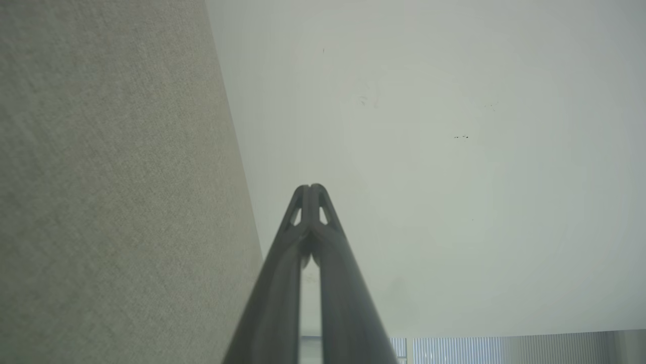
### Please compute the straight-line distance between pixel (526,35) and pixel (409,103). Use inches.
About 9.9 inches.

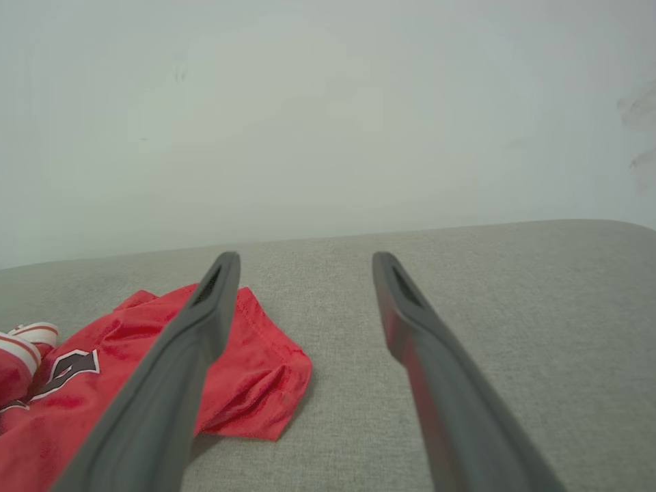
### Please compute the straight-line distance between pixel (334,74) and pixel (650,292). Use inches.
About 18.8 inches.

